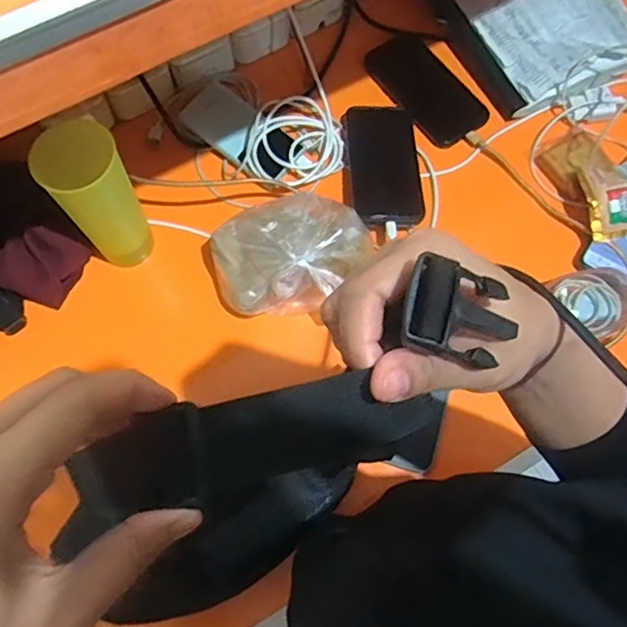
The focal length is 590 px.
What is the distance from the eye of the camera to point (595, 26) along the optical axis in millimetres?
740

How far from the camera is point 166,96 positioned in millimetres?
735

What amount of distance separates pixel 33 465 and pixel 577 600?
0.217 meters

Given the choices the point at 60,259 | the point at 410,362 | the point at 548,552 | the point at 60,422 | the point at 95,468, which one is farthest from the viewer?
the point at 60,259

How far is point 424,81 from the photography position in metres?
0.731

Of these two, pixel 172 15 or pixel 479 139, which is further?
pixel 479 139

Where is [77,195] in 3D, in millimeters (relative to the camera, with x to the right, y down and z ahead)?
(-206, -103, 510)

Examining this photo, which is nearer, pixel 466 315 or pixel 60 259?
pixel 466 315

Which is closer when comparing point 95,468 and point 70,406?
point 70,406

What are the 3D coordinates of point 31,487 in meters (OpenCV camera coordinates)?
(-0.084, 0.052, 0.174)

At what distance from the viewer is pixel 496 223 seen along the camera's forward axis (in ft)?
2.267

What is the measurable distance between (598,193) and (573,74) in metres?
0.170

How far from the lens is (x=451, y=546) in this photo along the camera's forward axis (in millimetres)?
300

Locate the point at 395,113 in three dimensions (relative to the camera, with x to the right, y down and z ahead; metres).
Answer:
(0.099, -0.245, 0.726)

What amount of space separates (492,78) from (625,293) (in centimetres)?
30.5

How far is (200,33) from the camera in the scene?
0.379 meters

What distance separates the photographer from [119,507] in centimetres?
45.7

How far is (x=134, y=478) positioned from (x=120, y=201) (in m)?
0.261

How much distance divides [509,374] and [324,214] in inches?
14.35

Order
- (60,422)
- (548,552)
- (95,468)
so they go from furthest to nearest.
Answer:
(95,468) > (548,552) > (60,422)

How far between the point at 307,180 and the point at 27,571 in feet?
1.823

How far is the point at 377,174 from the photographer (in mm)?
676

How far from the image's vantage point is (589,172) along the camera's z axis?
65.0cm
